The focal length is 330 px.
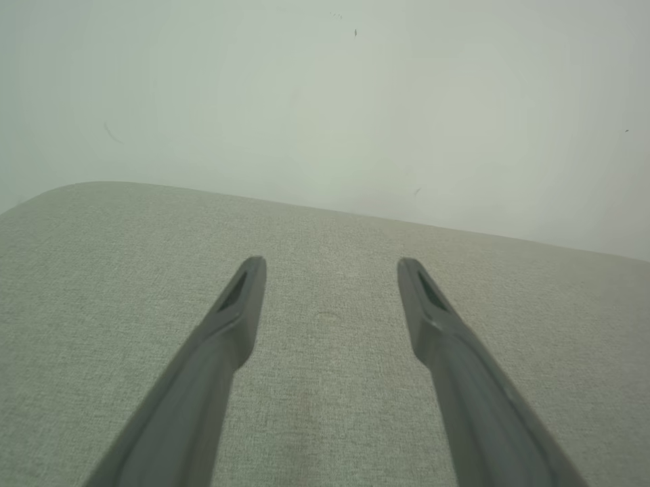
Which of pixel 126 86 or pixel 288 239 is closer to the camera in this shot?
pixel 288 239

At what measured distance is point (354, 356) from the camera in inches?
9.44

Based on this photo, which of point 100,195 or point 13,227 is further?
point 100,195

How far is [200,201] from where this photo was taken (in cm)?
42.8

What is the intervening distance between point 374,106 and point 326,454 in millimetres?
560

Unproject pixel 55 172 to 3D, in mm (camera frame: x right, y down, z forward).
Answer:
(-514, -138, 610)

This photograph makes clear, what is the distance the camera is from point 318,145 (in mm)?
620

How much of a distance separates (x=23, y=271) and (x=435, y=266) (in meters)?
0.40

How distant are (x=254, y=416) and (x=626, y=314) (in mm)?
423

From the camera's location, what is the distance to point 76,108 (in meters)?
0.56

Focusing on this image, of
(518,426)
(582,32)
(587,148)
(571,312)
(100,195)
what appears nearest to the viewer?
(518,426)

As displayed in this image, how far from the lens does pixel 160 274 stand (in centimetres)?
28.2

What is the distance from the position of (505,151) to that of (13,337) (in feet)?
2.47

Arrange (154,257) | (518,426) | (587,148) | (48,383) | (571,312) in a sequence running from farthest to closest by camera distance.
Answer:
1. (587,148)
2. (571,312)
3. (154,257)
4. (48,383)
5. (518,426)

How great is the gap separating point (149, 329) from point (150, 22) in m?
0.52

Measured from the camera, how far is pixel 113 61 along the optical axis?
0.54 metres

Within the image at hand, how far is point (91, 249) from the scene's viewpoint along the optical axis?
0.30m

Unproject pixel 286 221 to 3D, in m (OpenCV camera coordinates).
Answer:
(-0.047, -0.028, 0.413)

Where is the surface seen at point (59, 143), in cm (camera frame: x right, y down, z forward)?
(-48.7, -18.4, 58.6)

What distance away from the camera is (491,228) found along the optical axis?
719 mm

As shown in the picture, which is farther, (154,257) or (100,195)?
(100,195)

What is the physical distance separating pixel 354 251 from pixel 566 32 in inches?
22.06

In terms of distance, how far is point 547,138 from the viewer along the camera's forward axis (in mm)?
635
